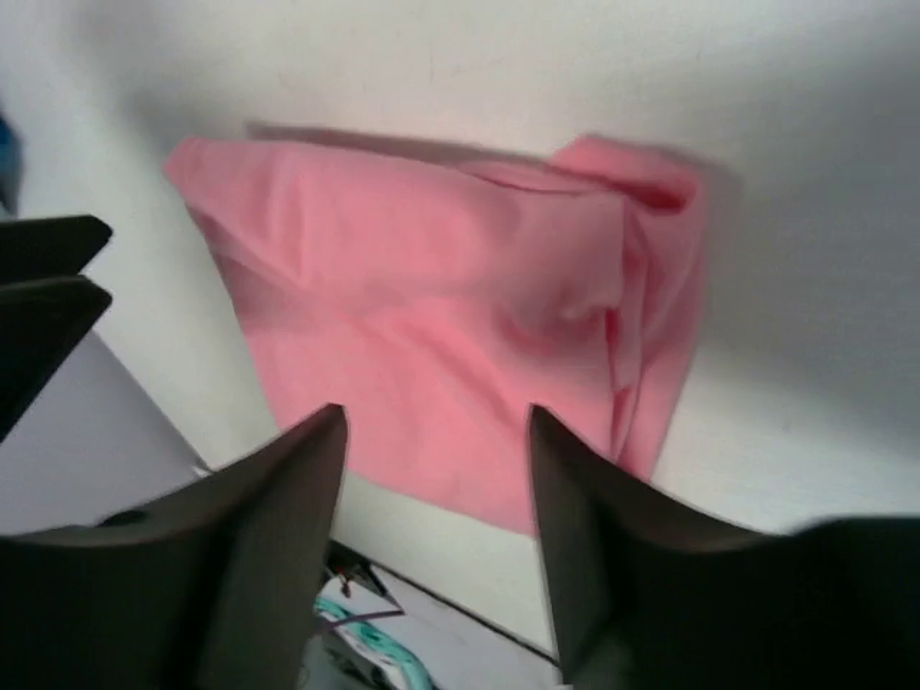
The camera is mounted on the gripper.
Would the gripper still be short of the pink cloth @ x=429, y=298 after advancing 4 centimetres in the direction it points? Answer: Yes
